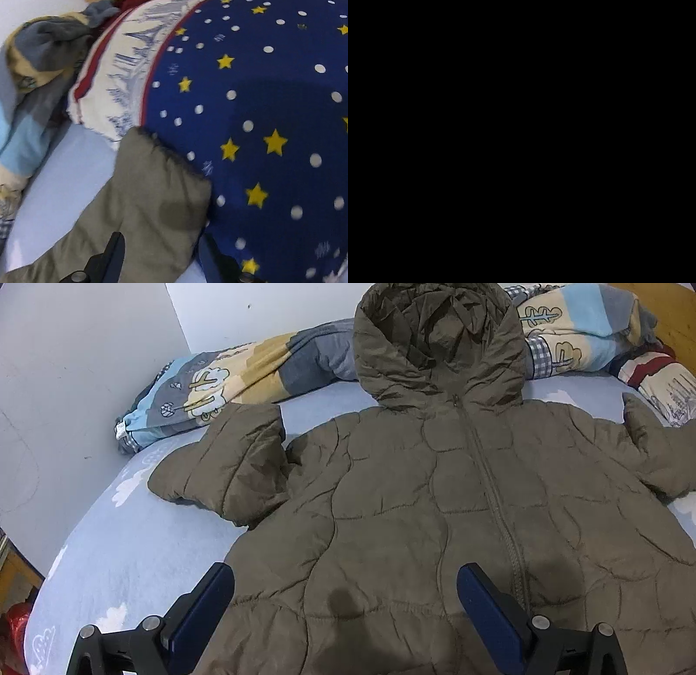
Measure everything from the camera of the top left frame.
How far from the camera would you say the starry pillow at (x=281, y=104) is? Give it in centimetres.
13.4
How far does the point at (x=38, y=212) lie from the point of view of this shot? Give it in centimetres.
35.3
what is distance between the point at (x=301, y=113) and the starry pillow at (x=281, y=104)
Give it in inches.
0.7
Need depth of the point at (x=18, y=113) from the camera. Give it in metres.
0.335
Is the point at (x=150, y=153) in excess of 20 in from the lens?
No.
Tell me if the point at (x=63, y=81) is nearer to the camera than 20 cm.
No.
